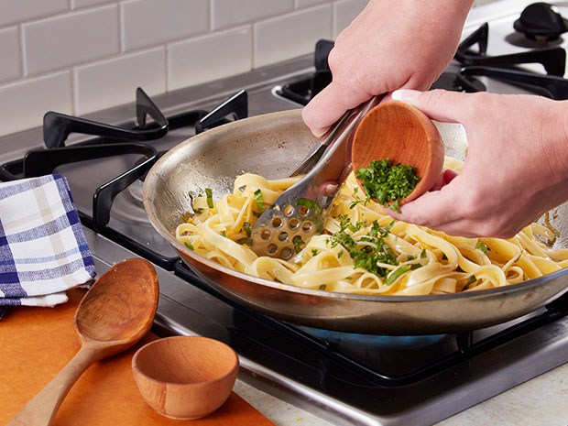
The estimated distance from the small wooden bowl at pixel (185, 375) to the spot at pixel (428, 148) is 26.1 cm.
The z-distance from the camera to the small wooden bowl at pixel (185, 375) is 94.9 cm.
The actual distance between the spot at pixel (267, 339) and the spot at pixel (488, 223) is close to 21.3 cm.
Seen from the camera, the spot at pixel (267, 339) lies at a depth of 103.8 cm.
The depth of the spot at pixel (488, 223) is 96.6 cm.
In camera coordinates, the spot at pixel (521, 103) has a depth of 94.2 cm.
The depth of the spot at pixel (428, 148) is 98.0 cm.
